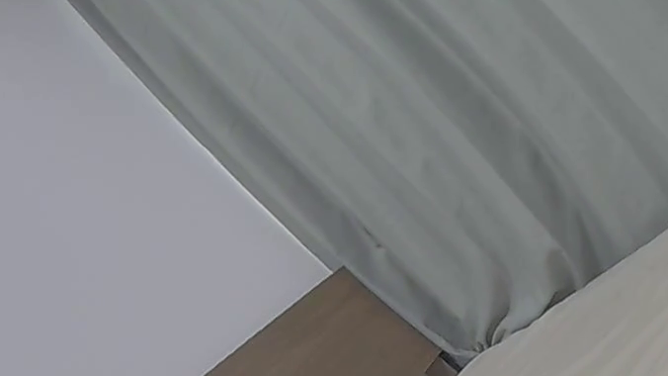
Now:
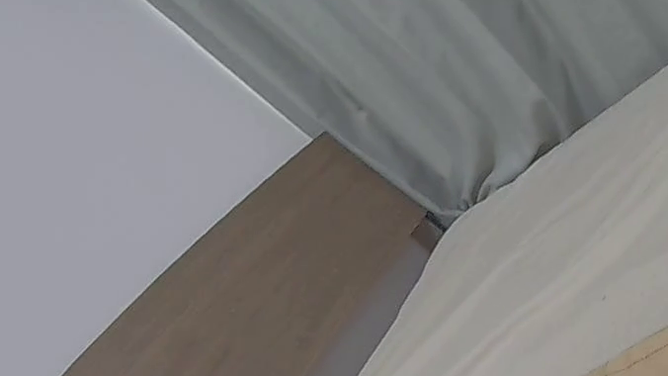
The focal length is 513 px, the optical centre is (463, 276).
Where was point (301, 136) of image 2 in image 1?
[320, 268]
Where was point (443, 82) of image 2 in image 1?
[459, 227]
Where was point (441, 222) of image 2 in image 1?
[455, 362]
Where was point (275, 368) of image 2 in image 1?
out of view
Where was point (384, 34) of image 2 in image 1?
[403, 177]
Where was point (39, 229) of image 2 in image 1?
[54, 344]
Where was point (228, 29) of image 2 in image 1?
[255, 160]
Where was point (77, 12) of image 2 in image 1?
[113, 129]
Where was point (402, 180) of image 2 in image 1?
[418, 319]
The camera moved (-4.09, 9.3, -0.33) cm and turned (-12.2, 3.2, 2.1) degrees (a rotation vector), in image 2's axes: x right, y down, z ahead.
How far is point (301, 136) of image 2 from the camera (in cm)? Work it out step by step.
Same point in image 1: (320, 268)
Lens distortion: too large to triangulate
Estimated depth ≈ 146.9 cm
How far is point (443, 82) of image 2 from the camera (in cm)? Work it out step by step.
Same point in image 1: (459, 227)
Lens distortion: too large to triangulate
Estimated depth ≈ 124.2 cm
